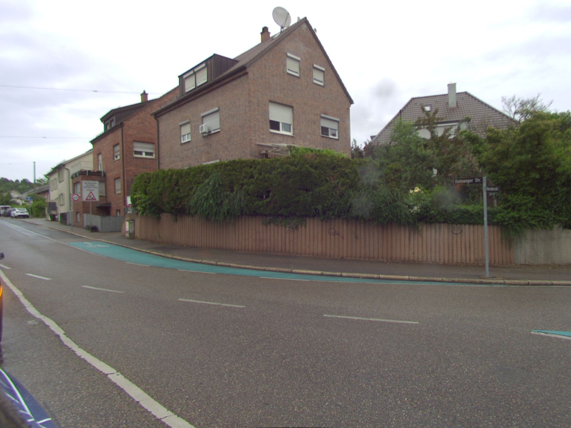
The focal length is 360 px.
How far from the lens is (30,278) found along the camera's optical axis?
9593 millimetres

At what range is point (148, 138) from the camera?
102 ft

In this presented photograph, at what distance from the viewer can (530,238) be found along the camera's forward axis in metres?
14.1

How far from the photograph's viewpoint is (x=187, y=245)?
17.9 metres

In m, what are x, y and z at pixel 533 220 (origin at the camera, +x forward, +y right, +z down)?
(13.80, 9.84, 0.24)

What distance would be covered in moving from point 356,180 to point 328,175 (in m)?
1.12

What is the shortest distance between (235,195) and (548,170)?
12.3 meters

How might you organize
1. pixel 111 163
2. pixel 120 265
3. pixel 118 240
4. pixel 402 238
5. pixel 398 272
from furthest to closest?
pixel 111 163
pixel 118 240
pixel 402 238
pixel 120 265
pixel 398 272

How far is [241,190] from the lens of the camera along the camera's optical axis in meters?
15.3

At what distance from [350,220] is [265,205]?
11.9 ft

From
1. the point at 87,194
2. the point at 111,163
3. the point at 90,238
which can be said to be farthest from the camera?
the point at 111,163

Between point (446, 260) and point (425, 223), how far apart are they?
161cm

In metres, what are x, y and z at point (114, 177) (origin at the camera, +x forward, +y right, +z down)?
(31.97, -15.11, -3.12)

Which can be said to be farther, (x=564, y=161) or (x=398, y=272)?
(x=564, y=161)

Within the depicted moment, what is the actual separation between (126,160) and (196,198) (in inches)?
658

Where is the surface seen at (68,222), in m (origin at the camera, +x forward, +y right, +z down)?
(37.23, -22.19, 0.78)

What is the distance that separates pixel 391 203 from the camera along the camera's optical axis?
540 inches

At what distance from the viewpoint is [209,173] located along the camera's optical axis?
1629cm

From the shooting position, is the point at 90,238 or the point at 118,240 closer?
the point at 118,240

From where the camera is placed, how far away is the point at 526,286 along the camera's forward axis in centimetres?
944

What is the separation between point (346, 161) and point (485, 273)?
20.7ft

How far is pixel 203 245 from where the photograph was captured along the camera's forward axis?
17.1 m

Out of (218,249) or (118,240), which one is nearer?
(218,249)
